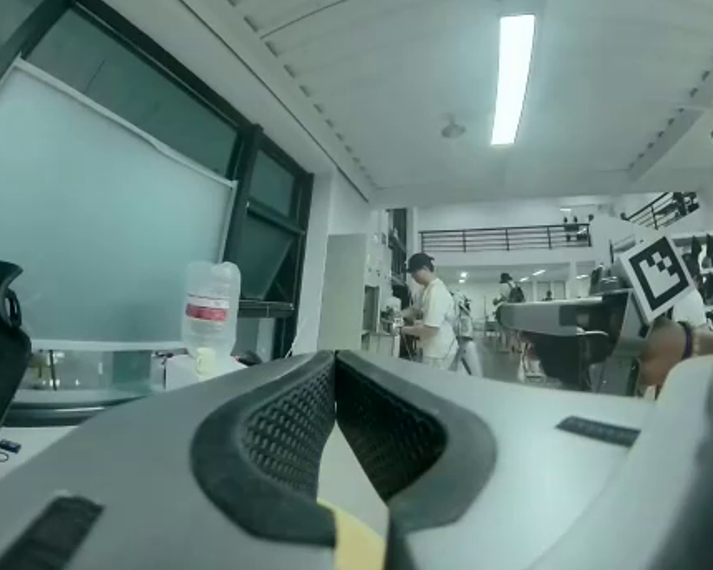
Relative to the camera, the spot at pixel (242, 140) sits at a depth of 1.733 m.
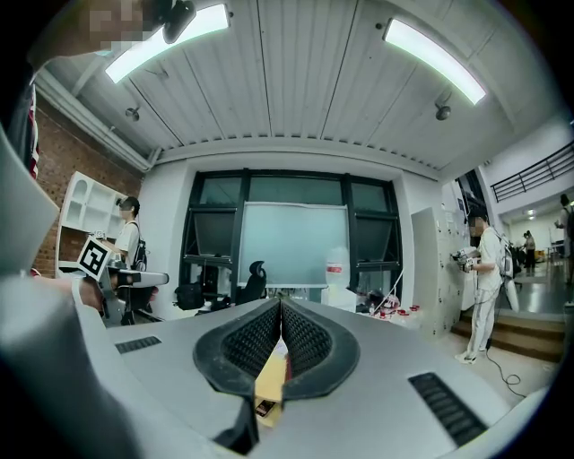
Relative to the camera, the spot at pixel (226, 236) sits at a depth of 2.053 m.
